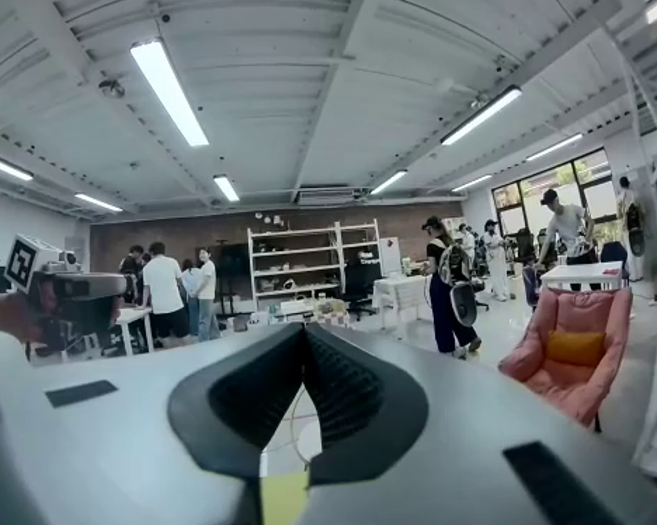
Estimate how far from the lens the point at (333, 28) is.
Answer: 1.007 meters
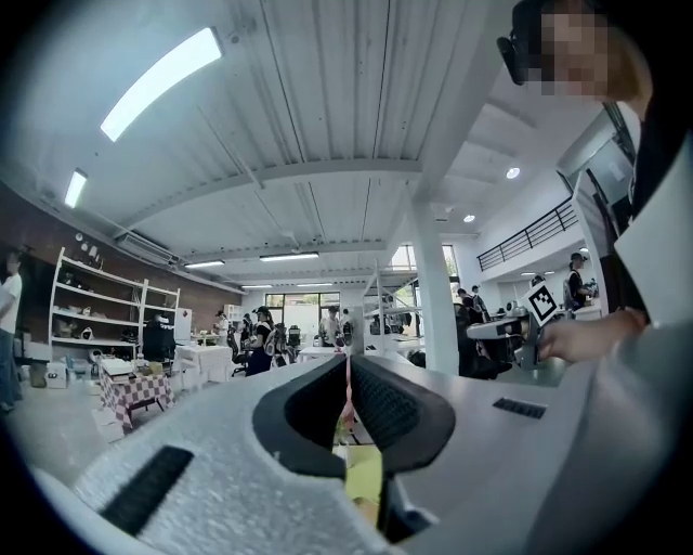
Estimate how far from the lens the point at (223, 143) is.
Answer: 1.101 meters
